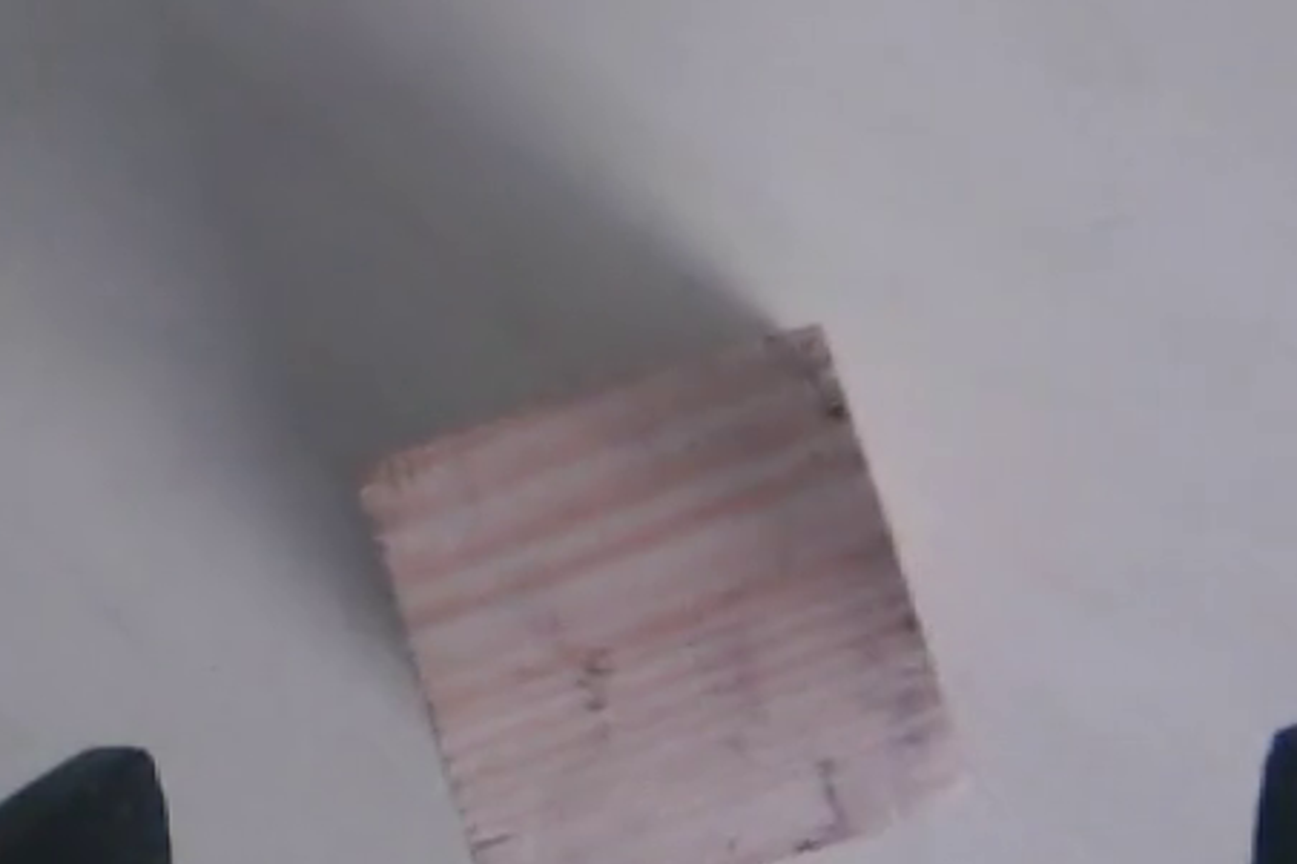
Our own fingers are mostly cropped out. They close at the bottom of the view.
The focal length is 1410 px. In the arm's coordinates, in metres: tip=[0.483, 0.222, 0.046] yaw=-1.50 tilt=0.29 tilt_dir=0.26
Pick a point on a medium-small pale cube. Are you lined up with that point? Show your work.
Medium-small pale cube: at (664, 632)
Where the gripper would land: (718, 774)
Gap right in the image ~ -0.005 m
Gap up in the image ~ 0.013 m
Image right, in the arm's axes = (cos(yaw), sin(yaw)) = (cos(-1.50), sin(-1.50)) = (0.071, -0.997)
Image up, in the arm's axes = (-sin(yaw), cos(yaw)) = (0.997, 0.071)
Move = gap right * image right + gap up * image up = -0.005 * (0.071, -0.997) + 0.013 * (0.997, 0.071) = (0.013, 0.006) m
Target = tip + move = (0.483, 0.222) + (0.013, 0.006) = (0.496, 0.228) m
Distance to move = sqrt(0.013**2 + 0.006**2) = 0.014 m
Lined up (within 0.02 m)? 0.014 < 0.02, so yes
